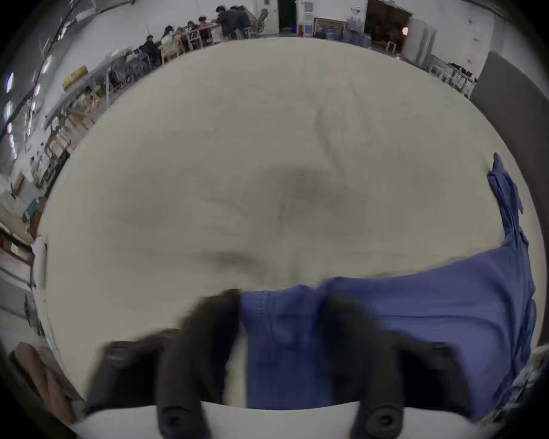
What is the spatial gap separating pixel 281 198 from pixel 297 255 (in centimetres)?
4.9

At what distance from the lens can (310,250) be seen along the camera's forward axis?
0.123 metres

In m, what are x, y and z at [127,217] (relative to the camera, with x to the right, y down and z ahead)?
(-0.167, -0.002, 0.146)

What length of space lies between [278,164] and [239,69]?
0.346 metres

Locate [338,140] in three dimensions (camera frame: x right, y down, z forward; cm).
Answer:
(7.0, -8.6, 16.3)

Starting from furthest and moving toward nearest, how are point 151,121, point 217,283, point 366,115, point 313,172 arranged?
point 151,121, point 366,115, point 313,172, point 217,283

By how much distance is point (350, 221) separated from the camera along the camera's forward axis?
0.416ft

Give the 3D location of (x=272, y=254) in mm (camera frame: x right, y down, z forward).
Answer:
(-2, 26, 124)

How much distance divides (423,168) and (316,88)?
0.204 meters

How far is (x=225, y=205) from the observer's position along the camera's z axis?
0.463 ft

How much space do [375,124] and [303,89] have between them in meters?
0.126

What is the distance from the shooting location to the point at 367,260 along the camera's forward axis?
116 millimetres

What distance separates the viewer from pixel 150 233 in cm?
13.7

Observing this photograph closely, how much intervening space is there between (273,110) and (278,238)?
0.558 feet

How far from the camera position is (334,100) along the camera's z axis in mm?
201

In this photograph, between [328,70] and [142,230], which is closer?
[142,230]

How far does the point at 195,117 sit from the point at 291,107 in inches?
5.55

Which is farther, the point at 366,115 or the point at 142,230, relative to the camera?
the point at 366,115

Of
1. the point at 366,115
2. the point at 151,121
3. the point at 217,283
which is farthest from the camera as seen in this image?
the point at 151,121

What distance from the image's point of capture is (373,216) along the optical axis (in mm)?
127

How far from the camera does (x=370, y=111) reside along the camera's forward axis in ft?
0.622

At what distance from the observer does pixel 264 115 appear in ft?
0.622

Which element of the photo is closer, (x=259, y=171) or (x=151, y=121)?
(x=259, y=171)
